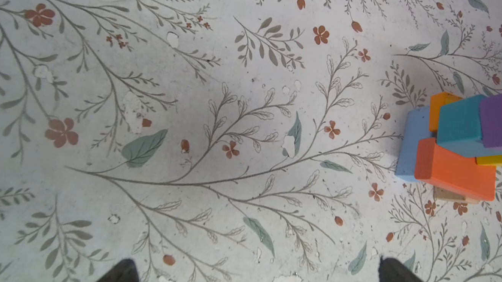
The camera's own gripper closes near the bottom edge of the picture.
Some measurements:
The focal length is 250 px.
Find the left/right offset of the orange bar located at (453, 172) relative to the tips of the gripper.
[A] right by 0.142 metres
[B] left by 0.142 metres
A

how much further does the gripper need to advance to be level with the orange bar located at (453, 172)
[A] 0.173 metres
[B] 0.046 metres
[C] 0.023 metres
[D] 0.089 metres
D

